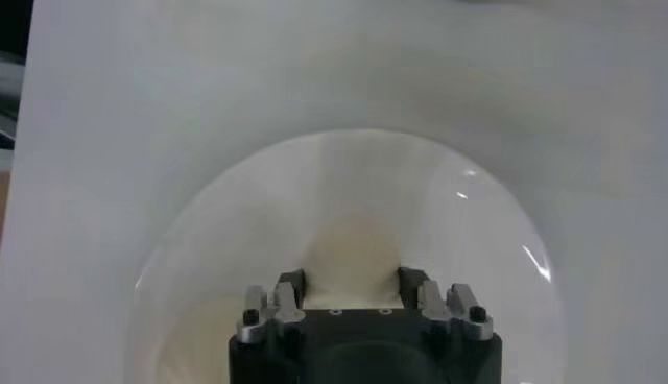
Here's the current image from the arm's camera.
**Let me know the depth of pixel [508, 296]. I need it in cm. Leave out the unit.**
26.9

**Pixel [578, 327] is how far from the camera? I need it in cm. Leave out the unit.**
29.0

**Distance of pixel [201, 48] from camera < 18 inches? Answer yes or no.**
yes

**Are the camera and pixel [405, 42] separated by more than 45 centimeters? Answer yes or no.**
no

